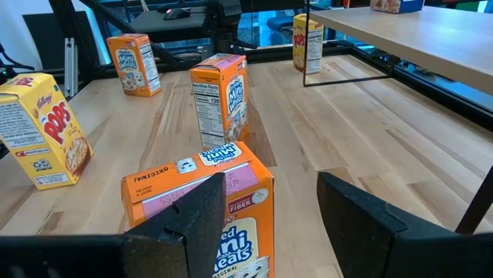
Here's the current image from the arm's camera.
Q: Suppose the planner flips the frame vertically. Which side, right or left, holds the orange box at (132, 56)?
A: left
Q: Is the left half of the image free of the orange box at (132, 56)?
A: no
